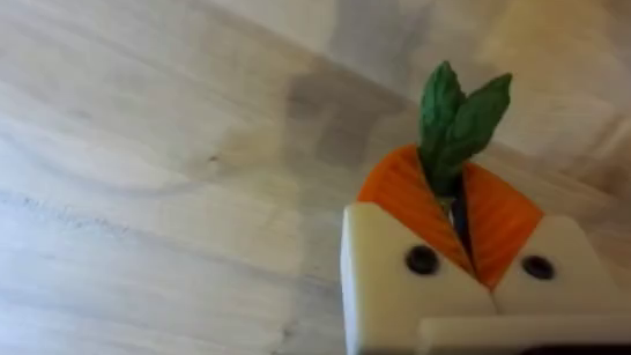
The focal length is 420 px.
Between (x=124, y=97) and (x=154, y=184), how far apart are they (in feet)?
0.167

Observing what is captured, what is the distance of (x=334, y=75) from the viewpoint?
0.214 metres

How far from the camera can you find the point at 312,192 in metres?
0.248

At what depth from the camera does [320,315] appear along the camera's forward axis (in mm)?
296

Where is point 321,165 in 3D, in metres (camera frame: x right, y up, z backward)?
(0.004, 0.007, -0.240)

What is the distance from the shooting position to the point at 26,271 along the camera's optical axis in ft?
0.858

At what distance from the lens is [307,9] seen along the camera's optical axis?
198 millimetres

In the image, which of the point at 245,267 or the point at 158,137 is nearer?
the point at 158,137

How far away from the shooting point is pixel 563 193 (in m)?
0.259

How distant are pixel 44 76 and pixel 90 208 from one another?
76 mm

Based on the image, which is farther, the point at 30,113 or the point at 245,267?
the point at 245,267

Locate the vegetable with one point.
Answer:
[458, 121]

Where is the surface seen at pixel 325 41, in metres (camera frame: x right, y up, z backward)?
(0.005, 0.067, -0.206)

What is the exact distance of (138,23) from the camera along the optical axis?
198 millimetres

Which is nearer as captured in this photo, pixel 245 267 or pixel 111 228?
pixel 111 228

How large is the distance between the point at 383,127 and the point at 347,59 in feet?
0.141

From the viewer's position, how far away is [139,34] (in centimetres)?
20.1

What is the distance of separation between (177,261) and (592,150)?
10.27 inches
